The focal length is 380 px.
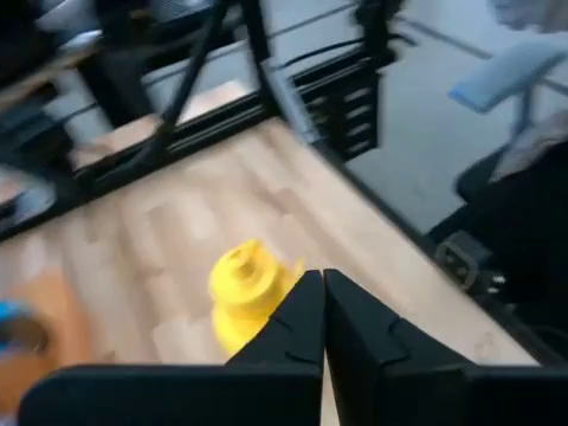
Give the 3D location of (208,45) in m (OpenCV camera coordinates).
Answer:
(-0.110, -0.244, 0.561)

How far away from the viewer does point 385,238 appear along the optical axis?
1.558ft

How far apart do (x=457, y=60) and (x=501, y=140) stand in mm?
761

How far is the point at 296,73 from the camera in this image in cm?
74.7

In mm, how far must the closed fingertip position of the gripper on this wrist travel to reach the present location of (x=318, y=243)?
380

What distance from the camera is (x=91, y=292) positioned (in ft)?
1.618

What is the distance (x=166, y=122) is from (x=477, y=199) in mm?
549

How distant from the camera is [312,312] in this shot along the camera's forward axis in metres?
0.077

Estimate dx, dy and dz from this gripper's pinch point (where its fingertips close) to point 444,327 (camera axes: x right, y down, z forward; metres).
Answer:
(0.153, 0.097, 0.278)

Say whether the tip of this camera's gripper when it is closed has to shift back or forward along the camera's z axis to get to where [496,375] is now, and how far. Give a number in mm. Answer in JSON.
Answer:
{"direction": "back", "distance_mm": 75}

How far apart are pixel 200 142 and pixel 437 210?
1.182 m

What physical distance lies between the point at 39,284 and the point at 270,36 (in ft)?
1.593

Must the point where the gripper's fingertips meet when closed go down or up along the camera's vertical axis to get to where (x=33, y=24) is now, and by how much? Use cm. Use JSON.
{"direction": "up", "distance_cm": 13.8}

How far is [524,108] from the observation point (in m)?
0.867

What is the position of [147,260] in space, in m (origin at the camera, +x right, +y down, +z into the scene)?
(-0.183, 0.064, 0.515)

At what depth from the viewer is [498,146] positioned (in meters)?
1.737

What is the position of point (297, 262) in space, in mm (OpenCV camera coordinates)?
(17, 60, 473)

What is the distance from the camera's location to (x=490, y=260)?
37.2cm

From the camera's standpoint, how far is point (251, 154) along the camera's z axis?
2.073ft

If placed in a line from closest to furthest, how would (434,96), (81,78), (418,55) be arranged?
(81,78) → (434,96) → (418,55)

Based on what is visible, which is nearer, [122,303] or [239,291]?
[239,291]

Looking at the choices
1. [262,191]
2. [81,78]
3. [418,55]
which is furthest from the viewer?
[418,55]

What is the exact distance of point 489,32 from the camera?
7.767 feet

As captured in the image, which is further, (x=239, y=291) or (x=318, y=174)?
(x=318, y=174)

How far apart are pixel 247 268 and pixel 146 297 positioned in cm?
27.3

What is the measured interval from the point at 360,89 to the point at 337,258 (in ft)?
1.339

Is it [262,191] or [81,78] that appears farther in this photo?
[81,78]
